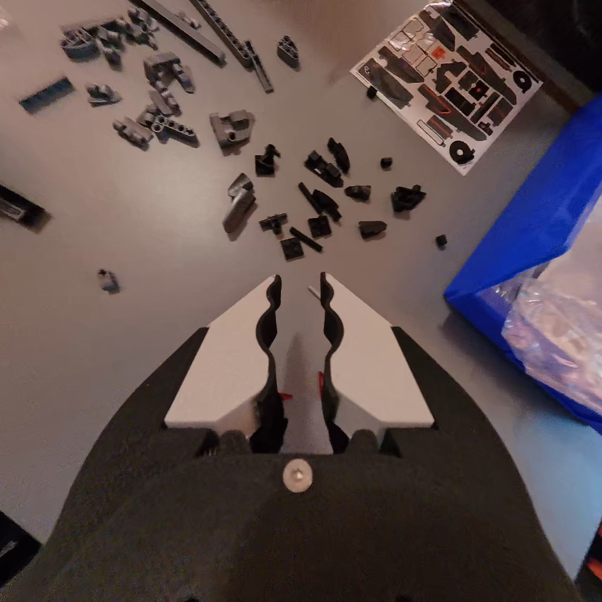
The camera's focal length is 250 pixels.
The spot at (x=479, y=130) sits 26 cm from the camera.
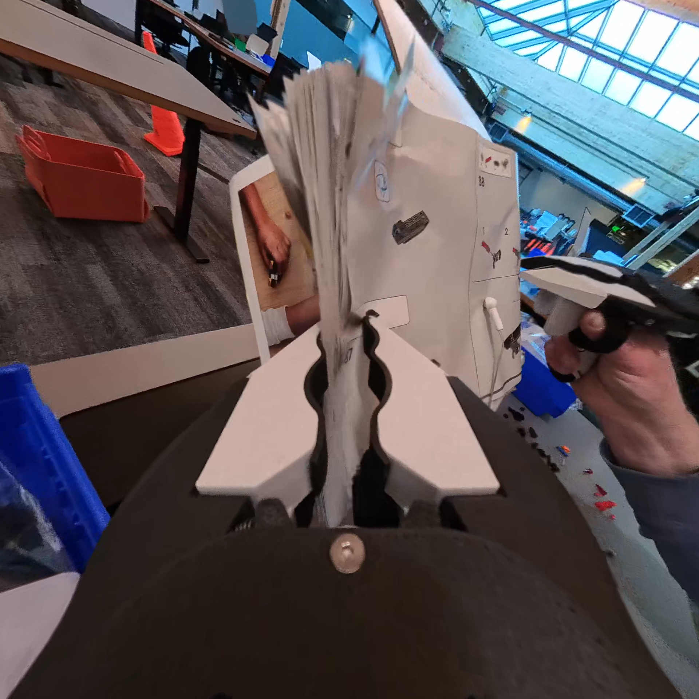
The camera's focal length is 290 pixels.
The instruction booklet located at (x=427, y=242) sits 17 cm from the camera.
